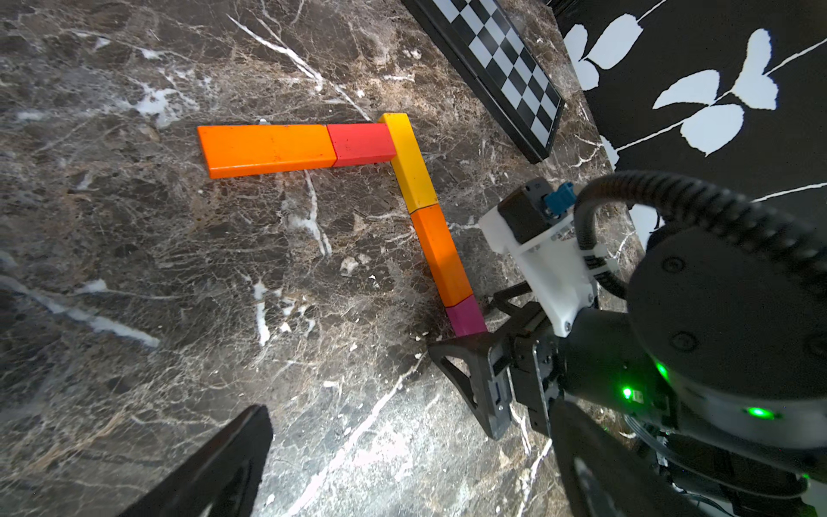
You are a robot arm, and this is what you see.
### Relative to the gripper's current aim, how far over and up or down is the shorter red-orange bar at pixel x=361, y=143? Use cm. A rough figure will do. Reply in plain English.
Move 4 cm to the left and 5 cm up to align with the shorter red-orange bar at pixel x=361, y=143.

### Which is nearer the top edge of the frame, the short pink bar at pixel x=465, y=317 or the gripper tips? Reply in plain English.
The short pink bar at pixel x=465, y=317 is closer to the top edge than the gripper tips.

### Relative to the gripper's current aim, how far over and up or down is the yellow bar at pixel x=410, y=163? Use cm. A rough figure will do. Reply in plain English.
Move 0 cm to the right and 3 cm up to align with the yellow bar at pixel x=410, y=163.

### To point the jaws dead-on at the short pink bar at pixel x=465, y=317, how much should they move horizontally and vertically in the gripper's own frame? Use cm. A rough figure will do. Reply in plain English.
The sideways and vertical offset from the gripper's axis to the short pink bar at pixel x=465, y=317 is 6 cm to the right and 9 cm down.

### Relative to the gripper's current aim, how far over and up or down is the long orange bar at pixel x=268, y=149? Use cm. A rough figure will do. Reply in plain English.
Move 10 cm to the left and 5 cm up to align with the long orange bar at pixel x=268, y=149.

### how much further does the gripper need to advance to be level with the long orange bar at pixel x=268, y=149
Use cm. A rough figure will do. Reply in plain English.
15 cm more.

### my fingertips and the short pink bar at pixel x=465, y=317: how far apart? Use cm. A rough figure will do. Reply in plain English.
It measures 18 cm.

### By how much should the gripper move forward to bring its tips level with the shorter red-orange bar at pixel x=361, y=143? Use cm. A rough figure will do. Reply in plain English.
20 cm.

